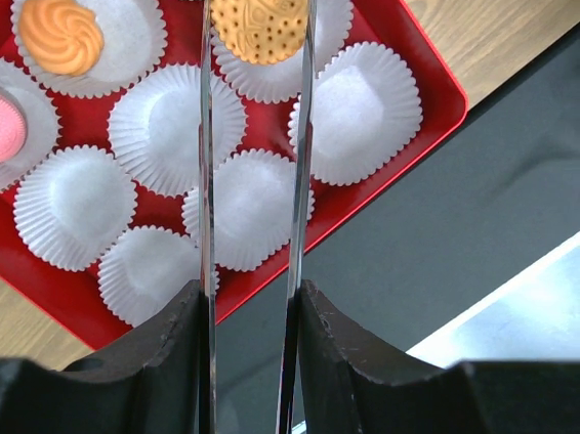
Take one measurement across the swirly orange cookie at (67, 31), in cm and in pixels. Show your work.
True span ≈ 4.0 cm
Opposite edges: (26, 49), (94, 20)
Span in the image = sqrt((94 - 26)^2 + (49 - 20)^2) = 74 px
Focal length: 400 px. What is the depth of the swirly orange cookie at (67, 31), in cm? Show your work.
Distance from the camera = focal length * true span / span in the image = 400 * 4.0 / 74 = 21.6 cm
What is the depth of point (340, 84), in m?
0.237
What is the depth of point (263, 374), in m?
0.322
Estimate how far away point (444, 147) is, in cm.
26.4
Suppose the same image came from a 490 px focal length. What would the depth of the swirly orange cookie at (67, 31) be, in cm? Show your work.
Distance from the camera = focal length * true span / span in the image = 490 * 4.0 / 74 = 26.5 cm
